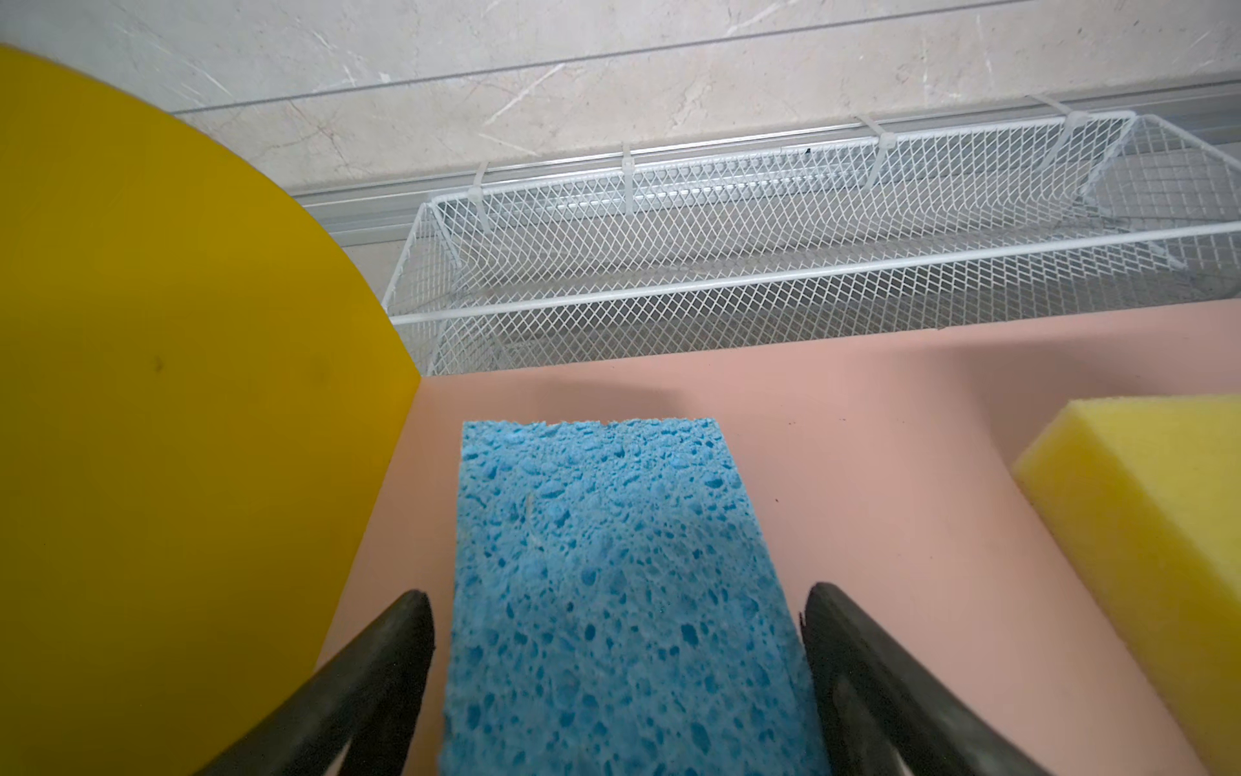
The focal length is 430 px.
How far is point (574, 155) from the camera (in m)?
0.27
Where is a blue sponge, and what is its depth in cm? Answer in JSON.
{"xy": [627, 507], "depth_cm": 10.2}
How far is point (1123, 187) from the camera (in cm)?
25.7
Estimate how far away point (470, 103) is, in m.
0.25
